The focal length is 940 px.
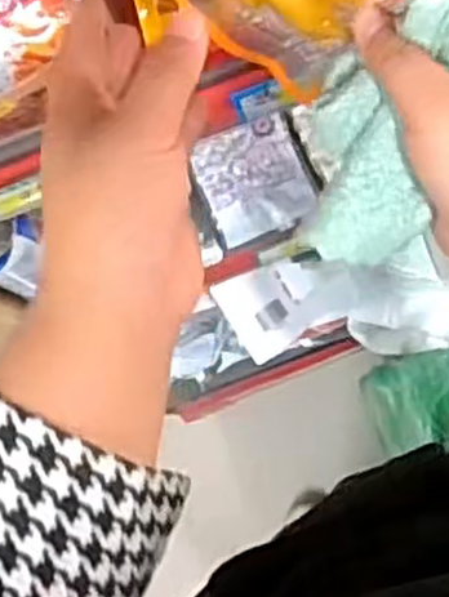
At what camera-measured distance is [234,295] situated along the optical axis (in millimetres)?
1071

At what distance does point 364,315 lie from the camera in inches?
45.65

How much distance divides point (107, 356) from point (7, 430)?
0.040m

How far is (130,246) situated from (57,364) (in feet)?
0.154

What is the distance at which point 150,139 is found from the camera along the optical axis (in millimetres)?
340

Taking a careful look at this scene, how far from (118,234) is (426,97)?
0.136 metres

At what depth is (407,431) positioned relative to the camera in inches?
46.35

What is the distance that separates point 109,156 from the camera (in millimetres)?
333

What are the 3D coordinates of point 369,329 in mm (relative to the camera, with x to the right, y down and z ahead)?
(181, 38, 1169)

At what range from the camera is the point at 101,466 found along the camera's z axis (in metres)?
0.342

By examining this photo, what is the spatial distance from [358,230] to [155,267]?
0.317 feet

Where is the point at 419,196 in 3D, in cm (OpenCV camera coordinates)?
(8.3, -4.3, 39.1)

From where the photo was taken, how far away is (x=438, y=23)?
359 millimetres

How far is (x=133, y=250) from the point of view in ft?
1.105

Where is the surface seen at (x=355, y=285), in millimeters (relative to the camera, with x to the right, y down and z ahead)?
(161, -16, 1152)

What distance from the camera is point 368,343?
117.5cm

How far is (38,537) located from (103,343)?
66mm
